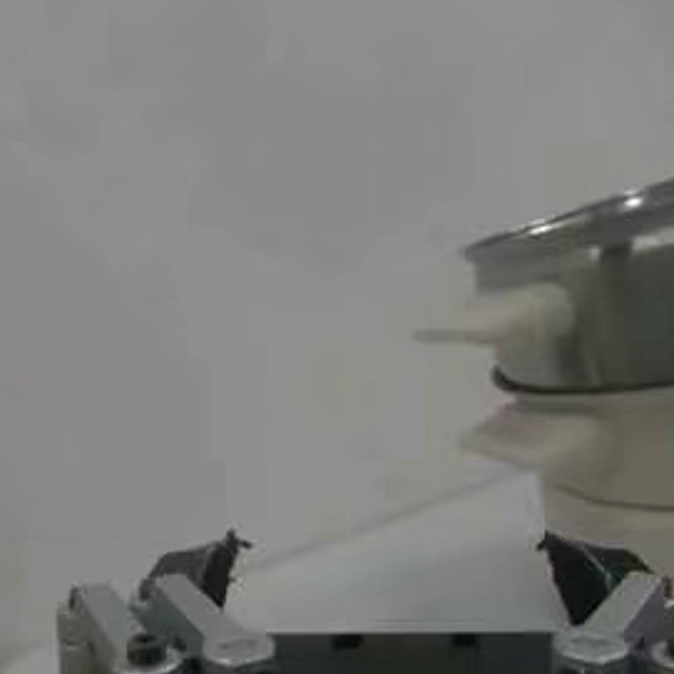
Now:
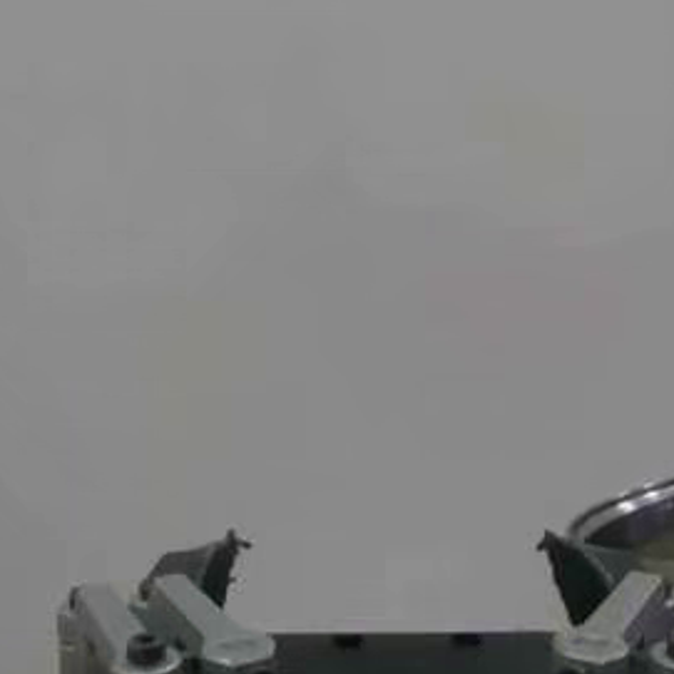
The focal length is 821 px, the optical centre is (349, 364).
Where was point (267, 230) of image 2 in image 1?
[136, 3]
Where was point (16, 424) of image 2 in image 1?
out of view
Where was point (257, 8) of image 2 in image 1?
out of view
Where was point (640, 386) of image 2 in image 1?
[526, 152]
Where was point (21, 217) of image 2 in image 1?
out of view
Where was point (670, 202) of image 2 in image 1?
out of view
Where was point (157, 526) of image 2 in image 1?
[54, 324]
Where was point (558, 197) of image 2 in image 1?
out of view
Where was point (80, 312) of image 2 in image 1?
out of view
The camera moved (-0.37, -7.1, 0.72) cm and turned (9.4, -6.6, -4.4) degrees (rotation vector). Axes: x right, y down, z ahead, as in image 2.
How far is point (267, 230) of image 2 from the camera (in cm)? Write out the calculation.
Same point in image 1: (136, 3)
Lens distortion: small
Without the rotation = (136, 3) rotated by (-9.4, 6.6, 4.4) degrees = (264, 149)
Disparity in y = 149 - 230 = -81 px
Pixels from centre = 149 - 364 = -215 px
Depth = (focal length × move down - pixels from centre × move ahead) / disparity = (821 × (-7.1) - (-215) × 0.72) / (-81) = (-5829.1 - (-154.8)) / (-81) = -5674.3 / (-81) = 70.1 cm
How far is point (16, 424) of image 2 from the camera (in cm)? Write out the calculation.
Same point in image 1: out of view, so can't triangulate
Depth by eye ≈ 67.5 cm
